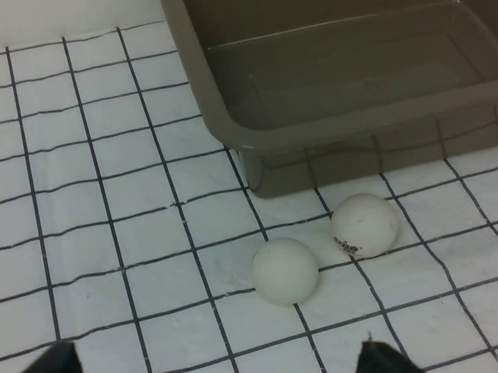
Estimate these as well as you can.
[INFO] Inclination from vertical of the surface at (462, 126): 13 deg
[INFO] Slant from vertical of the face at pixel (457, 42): 87 deg
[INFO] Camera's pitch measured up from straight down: 40 deg
